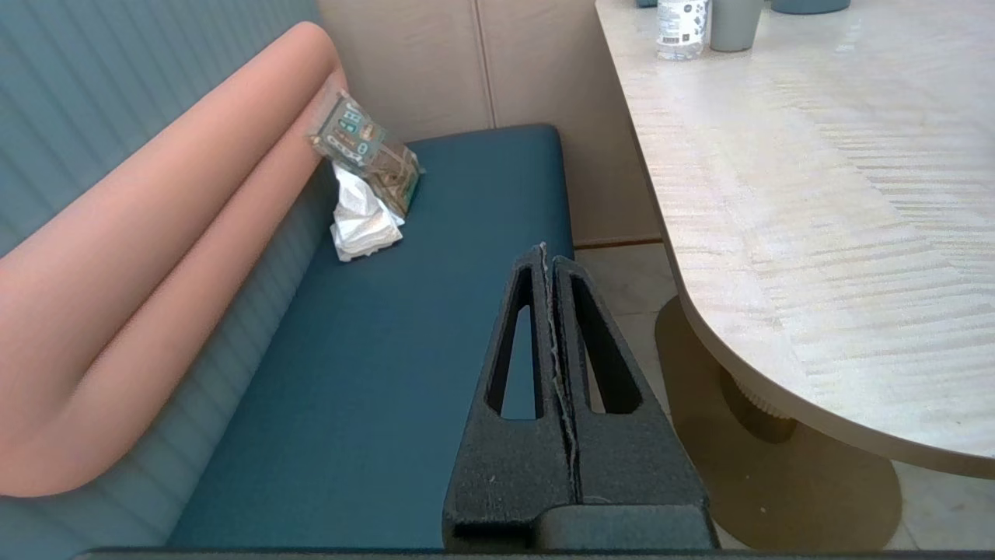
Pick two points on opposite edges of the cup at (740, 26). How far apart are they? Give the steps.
Actual size ≈ 6.2 cm
Endpoints: (712, 26), (756, 26)
Size in the image = 756 − 712 = 44 px
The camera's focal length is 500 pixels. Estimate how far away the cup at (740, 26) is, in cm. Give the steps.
Depth = focal length × actual size / size in the image = 500 × 6.2 / 44 = 70.5 cm
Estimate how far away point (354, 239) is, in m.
1.015
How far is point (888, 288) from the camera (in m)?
0.354
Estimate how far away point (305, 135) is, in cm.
96.5
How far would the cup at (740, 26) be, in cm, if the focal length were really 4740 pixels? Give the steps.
Depth = focal length × actual size / size in the image = 4740 × 6.2 / 44 = 667.9 cm
